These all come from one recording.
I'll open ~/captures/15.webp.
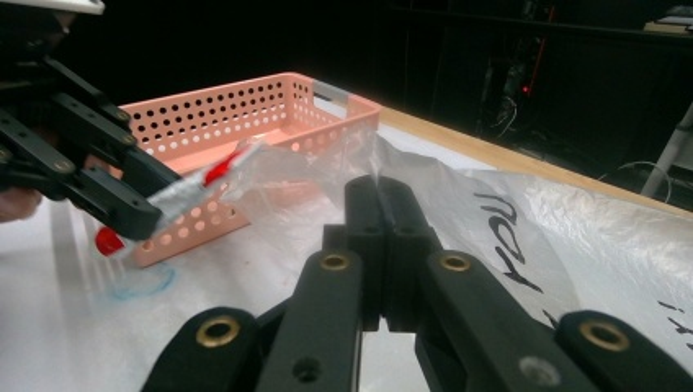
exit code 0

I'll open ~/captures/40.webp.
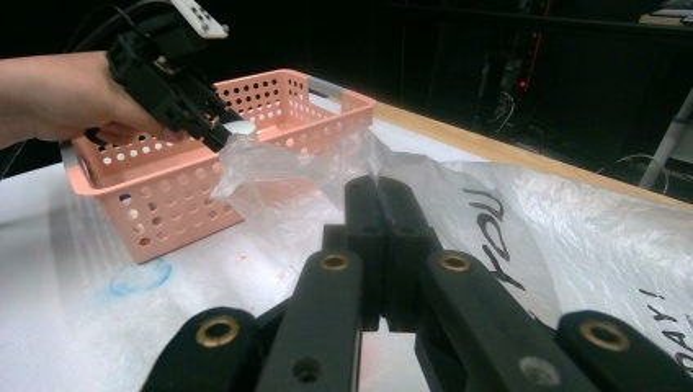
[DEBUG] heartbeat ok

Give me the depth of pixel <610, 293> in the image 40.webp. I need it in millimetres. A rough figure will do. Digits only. 264
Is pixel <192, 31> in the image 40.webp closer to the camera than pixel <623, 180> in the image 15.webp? Yes
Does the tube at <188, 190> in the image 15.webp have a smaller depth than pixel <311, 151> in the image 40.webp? Yes
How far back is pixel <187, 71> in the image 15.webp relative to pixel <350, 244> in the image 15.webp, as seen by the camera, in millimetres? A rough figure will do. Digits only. 840
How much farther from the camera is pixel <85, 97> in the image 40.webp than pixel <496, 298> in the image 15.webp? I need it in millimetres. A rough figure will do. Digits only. 222
